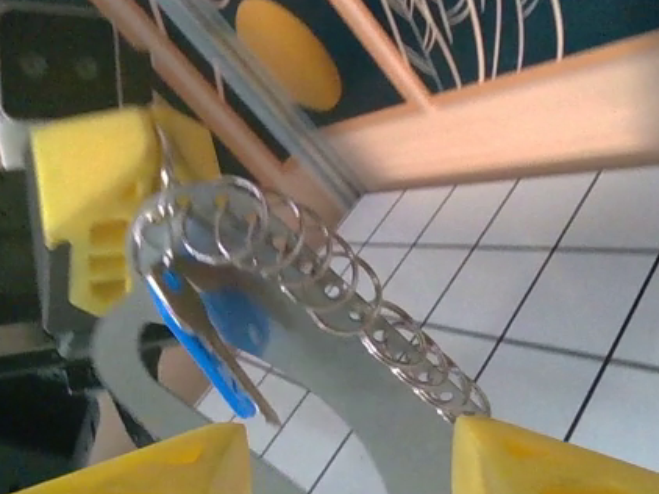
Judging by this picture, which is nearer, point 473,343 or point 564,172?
point 473,343

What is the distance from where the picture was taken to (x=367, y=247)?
78.8 centimetres

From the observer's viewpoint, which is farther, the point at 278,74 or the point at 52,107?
the point at 278,74

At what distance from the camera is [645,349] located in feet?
1.352

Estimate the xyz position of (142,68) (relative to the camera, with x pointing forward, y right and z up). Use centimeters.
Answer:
(24.1, -7.3, 7.1)

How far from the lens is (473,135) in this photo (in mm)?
694

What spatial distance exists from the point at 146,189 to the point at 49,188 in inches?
0.98

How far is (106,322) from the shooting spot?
0.172m

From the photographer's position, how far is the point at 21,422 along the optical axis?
272mm

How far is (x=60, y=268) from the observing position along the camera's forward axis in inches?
6.34

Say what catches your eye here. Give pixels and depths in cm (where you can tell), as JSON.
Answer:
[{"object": "keyring", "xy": [306, 390]}, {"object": "blue-headed key", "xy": [200, 340], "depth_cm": 14.9}]

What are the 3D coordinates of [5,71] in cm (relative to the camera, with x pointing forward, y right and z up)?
(21.0, -11.1, 6.0)

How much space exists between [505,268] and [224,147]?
1.525ft

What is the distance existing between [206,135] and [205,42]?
721 mm

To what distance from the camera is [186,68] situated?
84.5cm

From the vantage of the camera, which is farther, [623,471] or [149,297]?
[149,297]

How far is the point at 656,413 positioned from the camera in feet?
1.234

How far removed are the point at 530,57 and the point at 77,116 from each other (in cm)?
45.4
